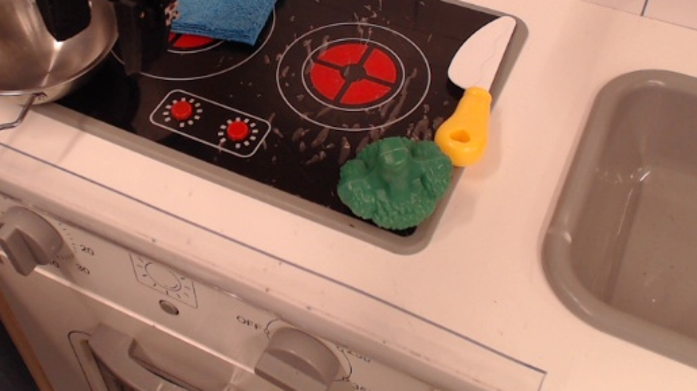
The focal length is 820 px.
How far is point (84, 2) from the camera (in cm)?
46.6
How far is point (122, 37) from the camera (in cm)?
41.8
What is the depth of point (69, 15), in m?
0.459
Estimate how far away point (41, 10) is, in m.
0.449
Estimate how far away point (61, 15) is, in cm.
45.4
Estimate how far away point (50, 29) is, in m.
0.455
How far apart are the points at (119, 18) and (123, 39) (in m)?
0.013
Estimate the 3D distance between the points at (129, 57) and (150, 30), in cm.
1.8
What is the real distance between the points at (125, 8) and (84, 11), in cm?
7.6
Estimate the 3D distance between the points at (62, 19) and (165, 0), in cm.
8.4
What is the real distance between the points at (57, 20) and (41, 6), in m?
0.012
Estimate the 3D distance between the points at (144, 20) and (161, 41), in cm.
3.3
